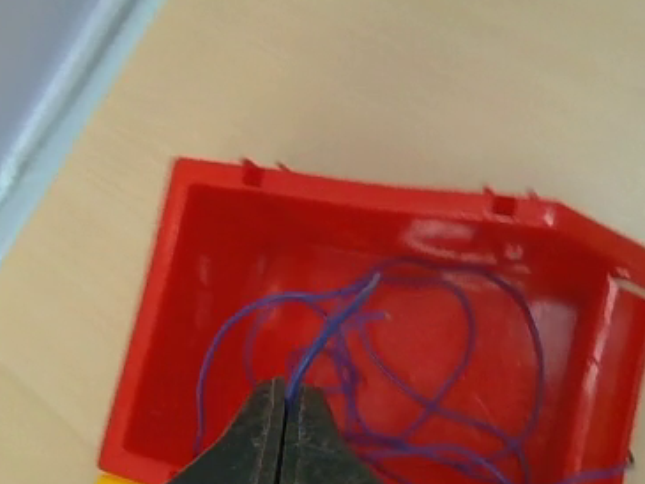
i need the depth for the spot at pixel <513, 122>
12.1 in
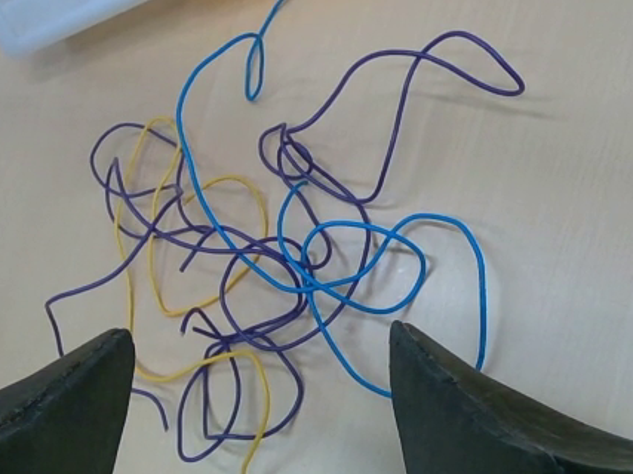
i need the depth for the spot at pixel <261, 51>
11.1 in
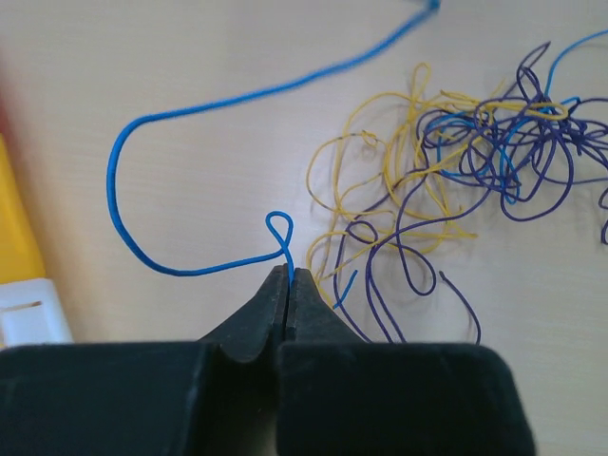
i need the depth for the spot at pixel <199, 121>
11.2 in
